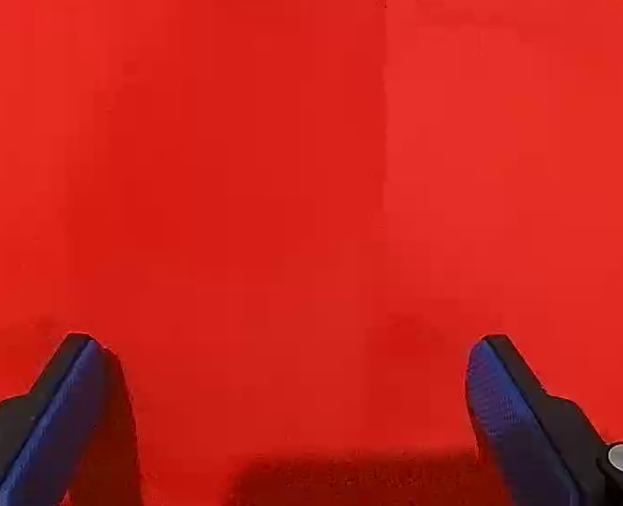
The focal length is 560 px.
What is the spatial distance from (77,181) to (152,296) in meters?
0.04

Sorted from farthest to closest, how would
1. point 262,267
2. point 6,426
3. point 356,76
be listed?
point 356,76, point 262,267, point 6,426

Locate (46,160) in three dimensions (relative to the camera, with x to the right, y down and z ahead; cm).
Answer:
(-7.2, -2.4, 13.9)

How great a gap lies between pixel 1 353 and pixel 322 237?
8.4 centimetres

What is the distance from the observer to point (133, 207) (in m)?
0.14

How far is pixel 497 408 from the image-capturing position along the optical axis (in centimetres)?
9.9

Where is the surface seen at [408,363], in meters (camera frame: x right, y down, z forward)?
(0.021, 0.025, 0.121)

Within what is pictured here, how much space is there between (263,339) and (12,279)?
6.6cm

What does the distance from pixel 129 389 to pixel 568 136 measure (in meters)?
0.14

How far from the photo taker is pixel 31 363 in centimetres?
11.9

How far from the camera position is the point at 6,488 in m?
0.07

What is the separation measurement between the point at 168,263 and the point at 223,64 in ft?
0.20

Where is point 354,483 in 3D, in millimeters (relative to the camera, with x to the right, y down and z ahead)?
(9, 49, 110)

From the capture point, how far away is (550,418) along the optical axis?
84mm

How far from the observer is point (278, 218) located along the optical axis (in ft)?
0.45

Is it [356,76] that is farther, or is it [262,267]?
[356,76]

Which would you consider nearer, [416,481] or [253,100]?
[416,481]

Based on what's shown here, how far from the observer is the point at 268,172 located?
0.14 m

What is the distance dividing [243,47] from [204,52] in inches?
0.46

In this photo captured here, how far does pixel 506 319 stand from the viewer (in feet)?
0.42

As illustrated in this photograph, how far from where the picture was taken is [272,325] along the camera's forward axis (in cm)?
12.5

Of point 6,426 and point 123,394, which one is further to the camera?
point 123,394

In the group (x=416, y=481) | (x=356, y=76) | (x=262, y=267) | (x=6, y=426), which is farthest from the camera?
(x=356, y=76)
